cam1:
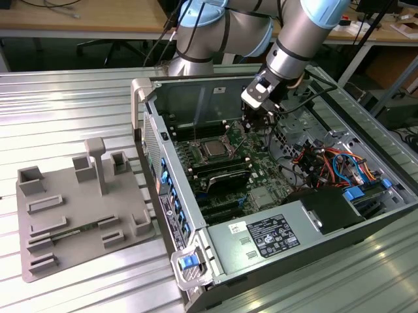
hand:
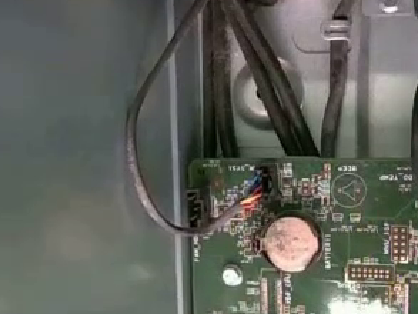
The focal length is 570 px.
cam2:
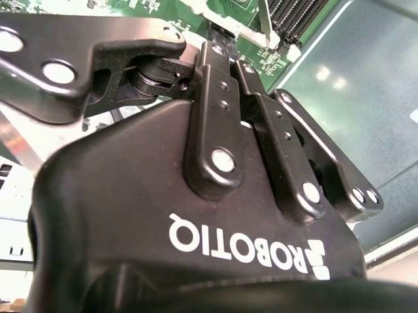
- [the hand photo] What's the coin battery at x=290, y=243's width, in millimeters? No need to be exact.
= 20
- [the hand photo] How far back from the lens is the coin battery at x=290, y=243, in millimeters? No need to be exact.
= 199
